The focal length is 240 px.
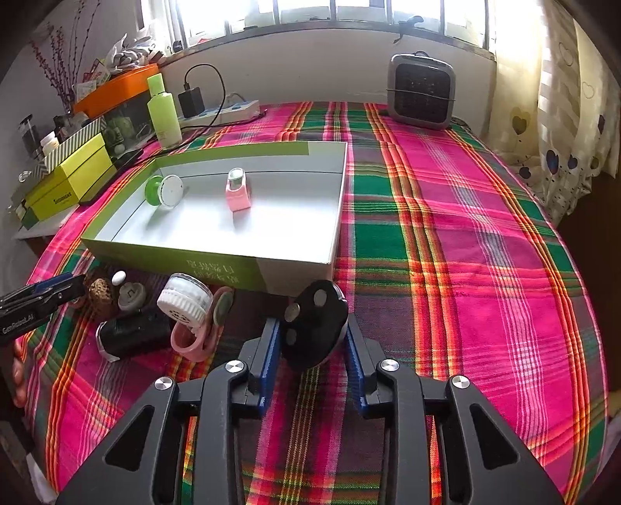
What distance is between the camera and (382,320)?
131 mm

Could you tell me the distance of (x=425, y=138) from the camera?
0.30 meters

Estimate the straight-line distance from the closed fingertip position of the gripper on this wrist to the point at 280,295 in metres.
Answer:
0.03

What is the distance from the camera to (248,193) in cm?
19.9

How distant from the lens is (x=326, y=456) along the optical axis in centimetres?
8.6

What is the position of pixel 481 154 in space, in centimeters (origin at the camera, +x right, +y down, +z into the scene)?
(27.6, -17.0, 27.9)

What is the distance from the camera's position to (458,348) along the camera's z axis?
11.3 centimetres

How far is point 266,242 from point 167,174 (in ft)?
0.66

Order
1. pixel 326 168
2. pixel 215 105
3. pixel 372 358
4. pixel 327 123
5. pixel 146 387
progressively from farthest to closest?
pixel 215 105
pixel 327 123
pixel 326 168
pixel 146 387
pixel 372 358

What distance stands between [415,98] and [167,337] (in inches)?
17.63

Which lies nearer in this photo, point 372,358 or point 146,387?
point 372,358

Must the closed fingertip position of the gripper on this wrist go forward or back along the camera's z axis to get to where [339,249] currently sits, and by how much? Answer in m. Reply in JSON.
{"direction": "forward", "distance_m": 0.038}

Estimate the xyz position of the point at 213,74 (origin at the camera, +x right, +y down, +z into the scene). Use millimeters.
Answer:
(-265, -521, 476)

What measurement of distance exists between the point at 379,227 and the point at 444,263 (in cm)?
5.8

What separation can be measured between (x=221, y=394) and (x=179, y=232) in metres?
0.17

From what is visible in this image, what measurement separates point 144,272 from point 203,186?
119 mm

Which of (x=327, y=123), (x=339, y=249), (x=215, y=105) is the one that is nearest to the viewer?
(x=339, y=249)

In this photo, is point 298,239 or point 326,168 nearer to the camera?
point 298,239

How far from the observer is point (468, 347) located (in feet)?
0.37

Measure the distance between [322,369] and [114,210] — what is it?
26.1cm

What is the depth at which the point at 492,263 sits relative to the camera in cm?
14.7

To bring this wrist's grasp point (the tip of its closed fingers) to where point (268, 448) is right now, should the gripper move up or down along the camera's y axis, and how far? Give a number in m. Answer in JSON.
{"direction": "down", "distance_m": 0.056}

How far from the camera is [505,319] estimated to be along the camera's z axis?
4.63 inches

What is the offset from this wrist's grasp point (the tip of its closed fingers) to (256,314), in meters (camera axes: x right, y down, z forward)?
(-0.033, -0.004, 0.011)

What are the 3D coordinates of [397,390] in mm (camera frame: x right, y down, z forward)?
(28, 41, 64)

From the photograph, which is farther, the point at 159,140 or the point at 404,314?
the point at 159,140

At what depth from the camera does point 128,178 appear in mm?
306
